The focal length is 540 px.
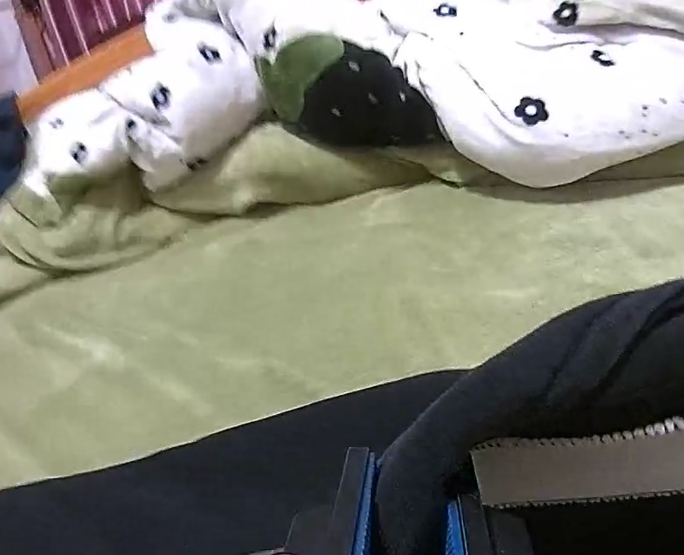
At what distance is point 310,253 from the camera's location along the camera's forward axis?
1.542ft

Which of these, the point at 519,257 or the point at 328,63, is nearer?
the point at 519,257

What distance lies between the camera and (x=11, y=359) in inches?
20.37

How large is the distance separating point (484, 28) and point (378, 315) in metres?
0.309

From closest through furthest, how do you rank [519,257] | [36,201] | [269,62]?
[519,257] < [269,62] < [36,201]

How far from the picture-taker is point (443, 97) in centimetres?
45.5

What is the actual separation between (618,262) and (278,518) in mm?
270

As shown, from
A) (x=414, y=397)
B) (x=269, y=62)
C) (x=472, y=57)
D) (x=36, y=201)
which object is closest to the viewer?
(x=414, y=397)

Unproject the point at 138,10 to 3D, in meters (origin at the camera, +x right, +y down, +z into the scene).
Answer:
(-0.881, -1.135, 1.958)

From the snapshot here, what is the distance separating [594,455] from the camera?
85 mm

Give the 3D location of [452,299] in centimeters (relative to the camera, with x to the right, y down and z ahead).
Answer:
(7.3, 1.4, 35.3)

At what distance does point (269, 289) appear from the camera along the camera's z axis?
17.30 inches

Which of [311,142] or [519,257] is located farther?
[311,142]

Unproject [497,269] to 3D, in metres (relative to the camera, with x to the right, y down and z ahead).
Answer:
(0.108, -0.007, 0.365)

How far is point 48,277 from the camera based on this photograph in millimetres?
669

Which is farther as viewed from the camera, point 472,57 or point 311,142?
point 311,142

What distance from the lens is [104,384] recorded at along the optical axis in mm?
405

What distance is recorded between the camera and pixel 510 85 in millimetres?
421

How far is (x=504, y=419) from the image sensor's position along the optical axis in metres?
0.092

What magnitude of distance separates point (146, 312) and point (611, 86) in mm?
456

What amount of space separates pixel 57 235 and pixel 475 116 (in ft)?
1.699

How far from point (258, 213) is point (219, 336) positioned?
207 mm
